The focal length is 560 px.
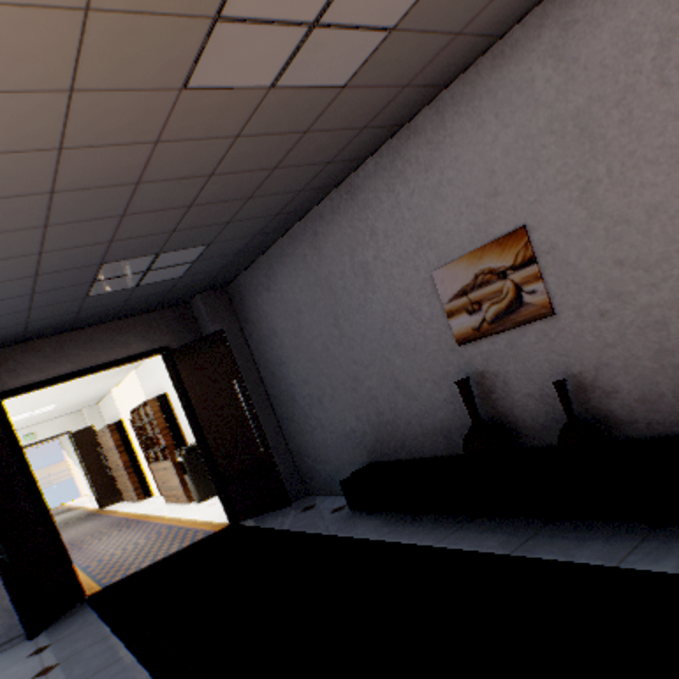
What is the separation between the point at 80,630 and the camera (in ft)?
17.3

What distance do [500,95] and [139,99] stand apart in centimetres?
216

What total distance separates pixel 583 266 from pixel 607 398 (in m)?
0.88

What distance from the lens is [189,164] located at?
3800 millimetres

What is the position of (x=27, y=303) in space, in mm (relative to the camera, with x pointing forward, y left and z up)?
(5414, 2800, 284)

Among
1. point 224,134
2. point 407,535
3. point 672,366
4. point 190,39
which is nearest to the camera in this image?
point 190,39

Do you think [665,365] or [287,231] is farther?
[287,231]

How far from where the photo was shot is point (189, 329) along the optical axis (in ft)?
25.6

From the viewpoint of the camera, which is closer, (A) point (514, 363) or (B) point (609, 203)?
(B) point (609, 203)

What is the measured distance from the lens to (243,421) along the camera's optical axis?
734 cm

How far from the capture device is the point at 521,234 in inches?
149

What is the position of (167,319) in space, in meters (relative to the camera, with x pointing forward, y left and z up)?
(7.69, 2.22, 0.22)

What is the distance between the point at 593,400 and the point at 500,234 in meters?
1.31

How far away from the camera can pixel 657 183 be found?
3.03 metres

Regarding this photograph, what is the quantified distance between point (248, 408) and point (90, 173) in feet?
14.0

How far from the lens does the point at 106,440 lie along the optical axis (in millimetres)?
15771

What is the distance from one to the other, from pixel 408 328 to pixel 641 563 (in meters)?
2.80

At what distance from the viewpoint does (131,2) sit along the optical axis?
2.32m

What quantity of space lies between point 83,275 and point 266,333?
246 centimetres

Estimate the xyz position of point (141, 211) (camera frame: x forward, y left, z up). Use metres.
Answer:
(4.28, 1.39, 0.88)

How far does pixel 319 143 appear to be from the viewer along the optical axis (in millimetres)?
4190

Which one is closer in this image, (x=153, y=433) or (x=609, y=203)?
(x=609, y=203)

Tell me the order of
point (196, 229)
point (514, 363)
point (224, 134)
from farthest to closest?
point (196, 229)
point (514, 363)
point (224, 134)
